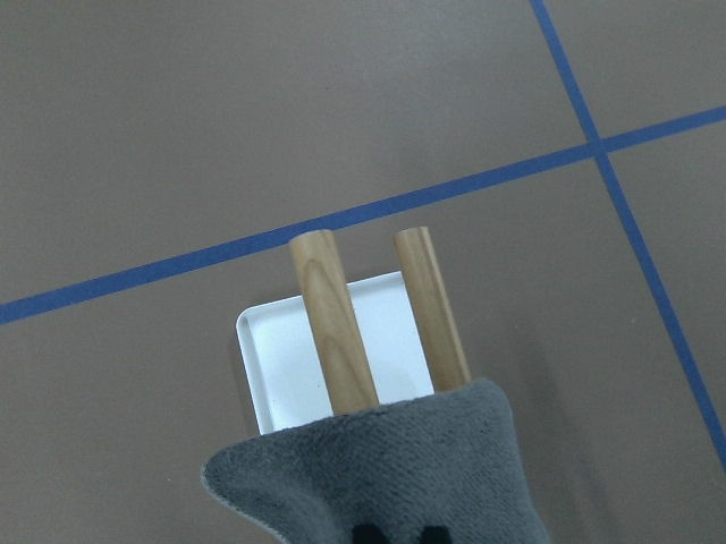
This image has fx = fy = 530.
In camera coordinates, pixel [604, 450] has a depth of 31.1 cm.
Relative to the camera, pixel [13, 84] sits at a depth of 29.2 cm.
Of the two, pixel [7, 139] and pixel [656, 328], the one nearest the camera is pixel [7, 139].
